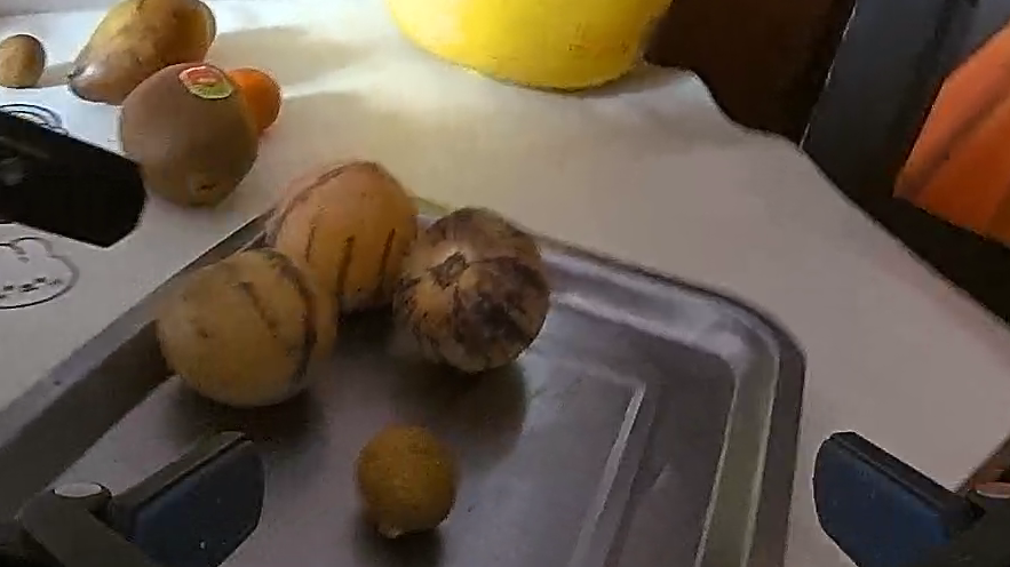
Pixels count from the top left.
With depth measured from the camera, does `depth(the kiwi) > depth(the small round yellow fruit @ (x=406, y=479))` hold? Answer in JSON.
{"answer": "yes"}

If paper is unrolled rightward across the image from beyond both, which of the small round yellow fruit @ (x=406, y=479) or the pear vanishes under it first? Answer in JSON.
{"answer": "the pear"}

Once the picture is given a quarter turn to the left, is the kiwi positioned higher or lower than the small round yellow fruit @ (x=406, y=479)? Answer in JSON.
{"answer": "lower"}

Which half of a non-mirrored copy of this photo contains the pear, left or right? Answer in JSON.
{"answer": "left"}

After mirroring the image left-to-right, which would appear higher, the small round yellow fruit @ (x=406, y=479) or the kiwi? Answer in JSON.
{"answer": "the kiwi"}

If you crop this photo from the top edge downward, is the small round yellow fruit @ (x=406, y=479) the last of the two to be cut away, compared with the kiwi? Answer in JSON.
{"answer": "yes"}

